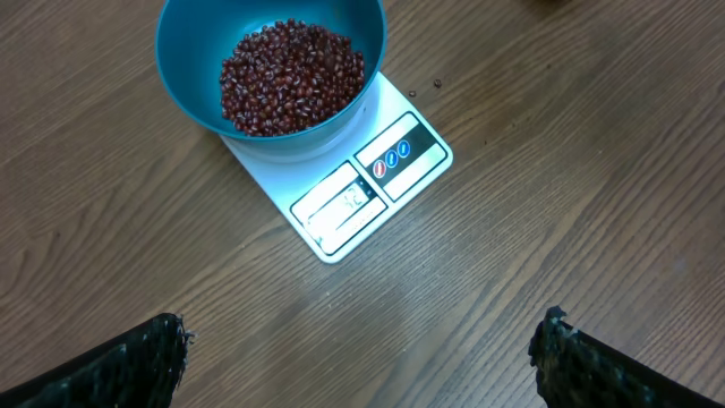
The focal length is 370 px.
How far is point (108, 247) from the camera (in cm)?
33.9
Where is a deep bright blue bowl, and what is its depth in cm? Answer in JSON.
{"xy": [202, 28], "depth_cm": 30.3}
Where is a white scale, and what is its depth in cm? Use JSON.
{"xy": [341, 183], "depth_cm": 32.6}
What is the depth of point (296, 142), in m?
0.273
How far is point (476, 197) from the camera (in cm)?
34.2
